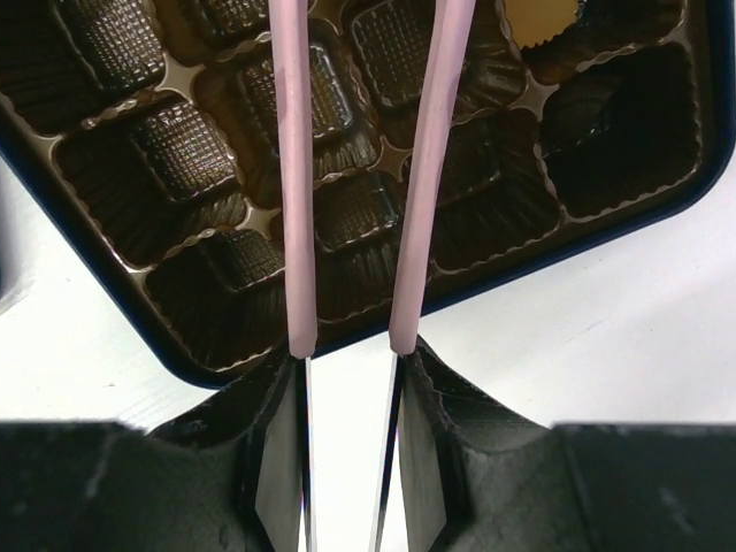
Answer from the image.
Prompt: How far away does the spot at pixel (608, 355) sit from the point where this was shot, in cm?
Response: 24.7 cm

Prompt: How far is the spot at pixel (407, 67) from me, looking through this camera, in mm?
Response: 141 mm

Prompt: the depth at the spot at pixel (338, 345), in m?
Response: 0.160 m

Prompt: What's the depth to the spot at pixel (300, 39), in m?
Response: 0.094 m

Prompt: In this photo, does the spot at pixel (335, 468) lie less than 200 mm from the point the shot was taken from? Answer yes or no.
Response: no

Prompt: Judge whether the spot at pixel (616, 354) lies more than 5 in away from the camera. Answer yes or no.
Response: yes

